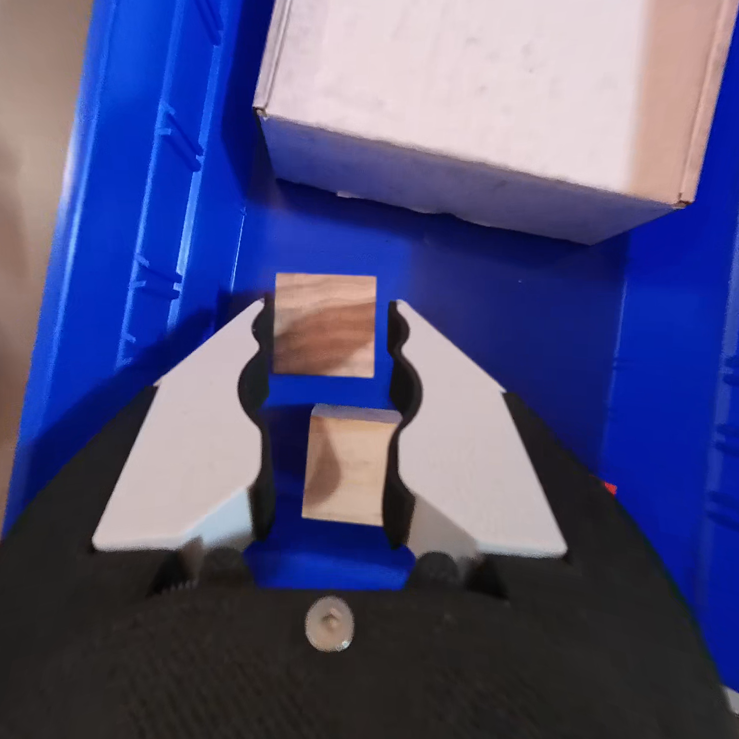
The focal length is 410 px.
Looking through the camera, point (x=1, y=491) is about 7.4 inches away.
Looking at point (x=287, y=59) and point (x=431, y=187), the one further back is point (x=431, y=187).
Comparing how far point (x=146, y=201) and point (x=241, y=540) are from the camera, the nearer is point (x=241, y=540).
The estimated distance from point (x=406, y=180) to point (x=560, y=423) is 5.2 inches.
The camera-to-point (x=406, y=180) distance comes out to 6.5 inches.
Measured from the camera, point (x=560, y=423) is 8.1 inches away.
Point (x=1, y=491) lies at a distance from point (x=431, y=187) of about 9.5 inches.
